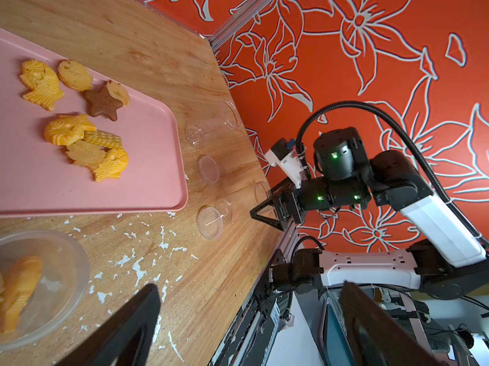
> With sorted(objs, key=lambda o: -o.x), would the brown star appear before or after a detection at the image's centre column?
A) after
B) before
A
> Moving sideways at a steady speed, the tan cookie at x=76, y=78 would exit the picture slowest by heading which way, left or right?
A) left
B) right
B
